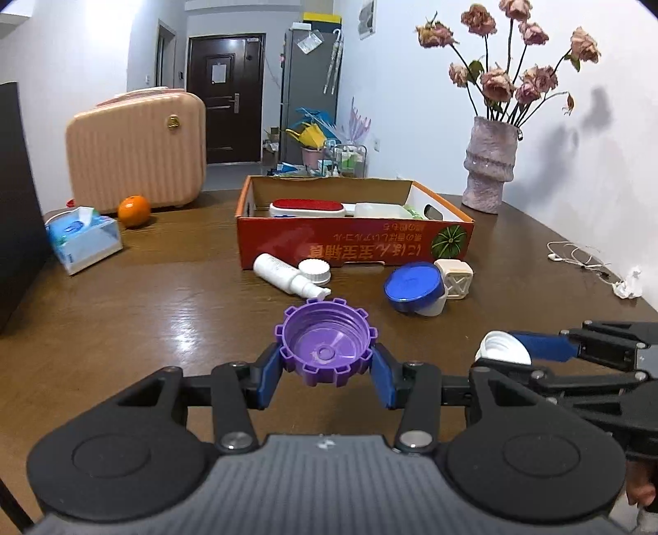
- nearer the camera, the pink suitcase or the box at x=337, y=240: the box
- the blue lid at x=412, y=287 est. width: 64 mm
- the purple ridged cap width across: 44 mm
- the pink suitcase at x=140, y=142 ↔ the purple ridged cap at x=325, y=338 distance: 555 mm
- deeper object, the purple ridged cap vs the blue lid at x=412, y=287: the blue lid
